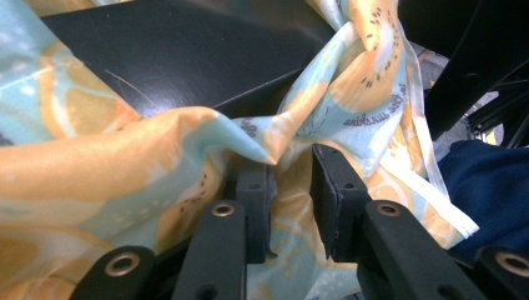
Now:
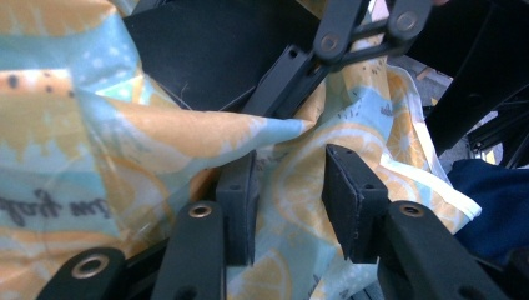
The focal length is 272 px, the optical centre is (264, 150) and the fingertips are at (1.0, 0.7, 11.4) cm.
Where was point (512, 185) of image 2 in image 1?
[512, 165]
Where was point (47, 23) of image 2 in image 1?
out of view
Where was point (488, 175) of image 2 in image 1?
[487, 156]
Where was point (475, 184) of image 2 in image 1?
[474, 165]
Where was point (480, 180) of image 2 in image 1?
[479, 161]
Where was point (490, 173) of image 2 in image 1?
[490, 153]
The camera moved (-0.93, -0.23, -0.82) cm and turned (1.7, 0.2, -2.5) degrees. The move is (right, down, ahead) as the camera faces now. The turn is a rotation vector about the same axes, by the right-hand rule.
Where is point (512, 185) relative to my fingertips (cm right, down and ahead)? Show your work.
Match in image 1: (512, 165)
Lens distortion: small
With the camera's turn undone = (512, 165) rotated by (-1.7, -0.2, 2.5) degrees = (510, 184)
Shift in x = 510 - 512 = -2 px, too small to triangulate
Depth ≈ 24.4 cm
Right of the camera ≈ 22.5 cm
Down from the camera ≈ 3.2 cm
Offset = (right, down, depth) - fingertips = (22.5, 3.2, 24.4) - (1.0, 0.7, 11.4) = (21.5, 2.5, 13.0) cm
Between the fingers? no
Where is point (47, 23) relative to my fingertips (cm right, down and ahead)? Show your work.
Match in image 1: out of view, so can't triangulate
Depth ≈ 6.2 cm
Right of the camera = (x - centre x) · depth / focal length = (47 - 264) · 6.2 / 272 = -4.9 cm
Down from the camera = (y - centre y) · depth / focal length = (23 - 150) · 6.2 / 272 = -2.9 cm
Offset = (right, down, depth) - fingertips = (-4.9, -2.9, 6.2) - (1.0, 0.7, 11.4) = (-5.9, -3.6, -5.2) cm
Between the fingers? no
